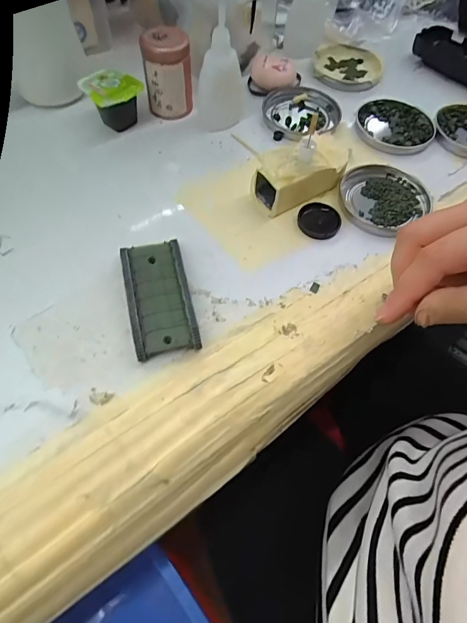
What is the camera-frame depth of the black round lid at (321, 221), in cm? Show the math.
Opposite edges: (297, 220), (341, 220)
Actual size parallel to the image plane ≈ 3.8 cm
Size in pixels = 341 - 297 = 44 px
Focal length ≈ 380 px
Depth = focal length * actual size / size in pixels = 380 * 3.8 / 44 = 32.8 cm
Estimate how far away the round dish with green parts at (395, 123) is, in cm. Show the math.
Opposite edges: (355, 116), (435, 136)
Actual size parallel to the image plane ≈ 8.3 cm
Size in pixels = sqrt((435 - 355)^2 + (136 - 116)^2) = 82 px
Depth = focal length * actual size / size in pixels = 380 * 8.3 / 82 = 38.5 cm
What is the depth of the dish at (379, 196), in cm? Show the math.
Opposite edges: (339, 200), (431, 200)
Actual size parallel to the image plane ≈ 8.1 cm
Size in pixels = 431 - 339 = 92 px
Depth = focal length * actual size / size in pixels = 380 * 8.1 / 92 = 33.5 cm
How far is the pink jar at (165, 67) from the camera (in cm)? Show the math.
Opposite edges: (160, 25), (175, 119)
Actual size parallel to the image plane ≈ 9.0 cm
Size in pixels = sqrt((175 - 160)^2 + (119 - 25)^2) = 95 px
Depth = focal length * actual size / size in pixels = 380 * 9.0 / 95 = 36.0 cm
